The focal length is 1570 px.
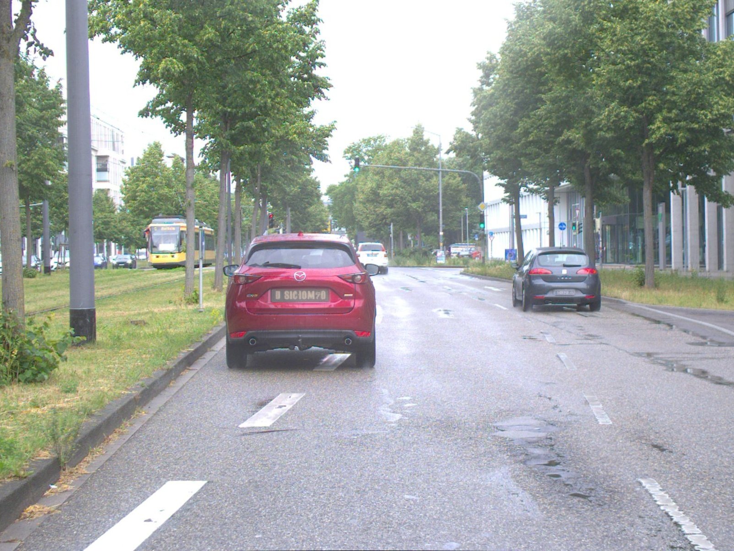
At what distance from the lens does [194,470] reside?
414 inches

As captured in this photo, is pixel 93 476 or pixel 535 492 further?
pixel 93 476

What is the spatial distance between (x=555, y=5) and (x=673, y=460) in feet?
150

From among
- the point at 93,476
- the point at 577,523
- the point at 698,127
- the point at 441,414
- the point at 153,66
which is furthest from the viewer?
the point at 698,127

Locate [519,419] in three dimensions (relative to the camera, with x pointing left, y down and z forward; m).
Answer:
(-1.31, 1.23, 13.54)

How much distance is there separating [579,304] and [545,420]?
21.0 metres

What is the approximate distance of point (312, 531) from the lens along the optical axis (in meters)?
8.38

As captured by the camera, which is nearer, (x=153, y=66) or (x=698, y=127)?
(x=153, y=66)

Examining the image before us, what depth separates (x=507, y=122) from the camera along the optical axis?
67.8 meters

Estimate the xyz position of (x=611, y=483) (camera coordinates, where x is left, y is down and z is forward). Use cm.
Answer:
(-156, 132, 1005)

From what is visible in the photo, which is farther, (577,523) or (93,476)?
(93,476)

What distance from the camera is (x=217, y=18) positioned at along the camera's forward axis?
33.9 meters

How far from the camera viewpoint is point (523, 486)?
979cm

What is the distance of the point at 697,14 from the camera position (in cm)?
4292

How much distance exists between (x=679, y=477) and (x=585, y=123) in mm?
37069

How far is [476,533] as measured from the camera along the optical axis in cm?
825

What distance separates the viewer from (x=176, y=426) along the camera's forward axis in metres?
13.4

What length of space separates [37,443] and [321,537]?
283cm

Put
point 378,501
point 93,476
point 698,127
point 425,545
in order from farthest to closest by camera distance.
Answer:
point 698,127
point 93,476
point 378,501
point 425,545

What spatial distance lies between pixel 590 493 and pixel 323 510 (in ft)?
5.97

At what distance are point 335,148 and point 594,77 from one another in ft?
97.0

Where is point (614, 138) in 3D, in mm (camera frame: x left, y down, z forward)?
(-7261, -3970, 46069)

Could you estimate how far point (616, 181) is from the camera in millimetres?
56357
